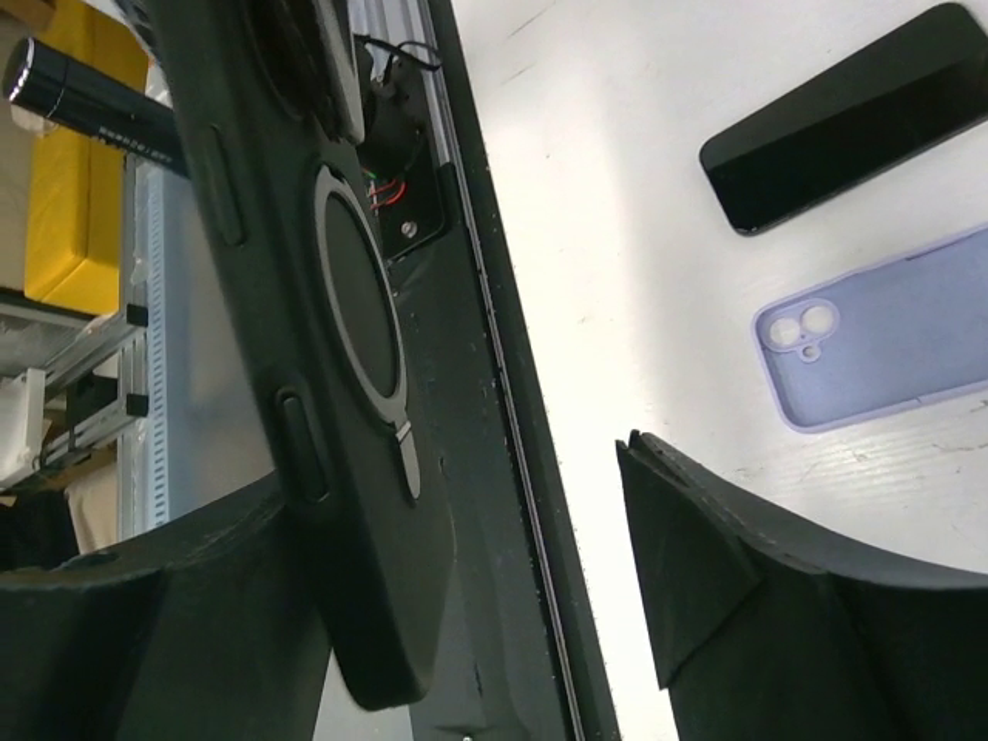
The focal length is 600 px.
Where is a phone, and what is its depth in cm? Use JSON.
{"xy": [911, 91], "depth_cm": 31.6}
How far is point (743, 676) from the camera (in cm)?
7.8
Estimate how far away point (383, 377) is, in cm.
12.4
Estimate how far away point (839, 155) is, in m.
0.331
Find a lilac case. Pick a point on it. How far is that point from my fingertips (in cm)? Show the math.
Where the fingertips would meet: at (490, 446), depth: about 14.9 cm
Lilac case: at (883, 340), depth: about 30.8 cm
Forward = object depth - fingertip depth = 30.8 - 14.9 = 15.9 cm
Right of the fingertips: about 20.2 cm
Down from the fingertips: about -3.6 cm
Total distance = sqrt(forward^2 + right^2 + down^2) = sqrt(15.9^2 + 20.2^2 + (-3.6)^2) = 26.0 cm
